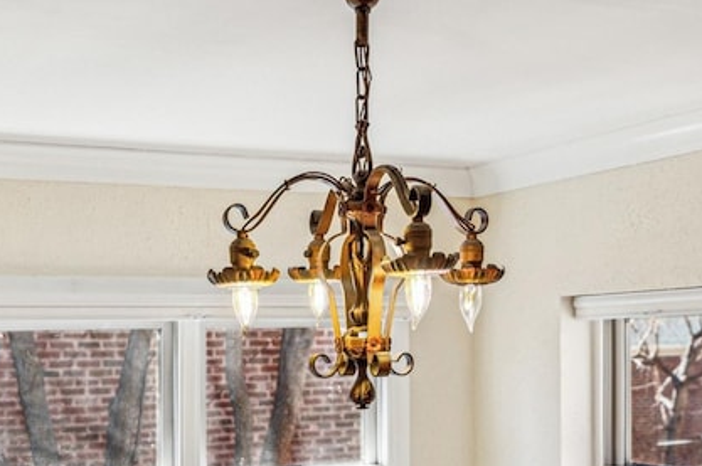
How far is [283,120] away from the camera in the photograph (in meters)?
3.55

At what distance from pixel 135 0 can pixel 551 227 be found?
230 cm

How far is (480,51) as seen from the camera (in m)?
2.69

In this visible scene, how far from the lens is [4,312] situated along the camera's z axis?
3880 millimetres

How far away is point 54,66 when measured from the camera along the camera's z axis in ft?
9.19

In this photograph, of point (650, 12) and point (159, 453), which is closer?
point (650, 12)

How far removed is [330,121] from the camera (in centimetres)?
358

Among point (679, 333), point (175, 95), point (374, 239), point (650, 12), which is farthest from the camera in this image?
point (679, 333)

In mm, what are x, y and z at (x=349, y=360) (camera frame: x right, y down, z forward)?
(-3, 223, 2005)

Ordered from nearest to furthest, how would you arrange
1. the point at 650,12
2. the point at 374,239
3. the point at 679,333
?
the point at 374,239
the point at 650,12
the point at 679,333

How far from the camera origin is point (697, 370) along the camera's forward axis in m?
3.72

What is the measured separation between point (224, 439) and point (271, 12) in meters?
2.34

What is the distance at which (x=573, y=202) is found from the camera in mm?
4083

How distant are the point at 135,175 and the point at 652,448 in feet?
6.72

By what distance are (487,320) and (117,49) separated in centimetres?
235

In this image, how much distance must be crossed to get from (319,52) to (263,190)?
1.67 metres

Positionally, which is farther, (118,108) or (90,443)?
(90,443)

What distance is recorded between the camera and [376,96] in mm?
3184

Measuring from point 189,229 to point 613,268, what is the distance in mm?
1516

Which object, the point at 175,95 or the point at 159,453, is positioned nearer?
the point at 175,95

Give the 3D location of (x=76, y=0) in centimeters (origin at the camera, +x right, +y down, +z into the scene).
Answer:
(-53, -45, 225)

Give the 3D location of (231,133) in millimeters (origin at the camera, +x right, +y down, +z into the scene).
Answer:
(-390, -324, 3789)

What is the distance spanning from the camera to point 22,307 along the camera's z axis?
3.90 meters
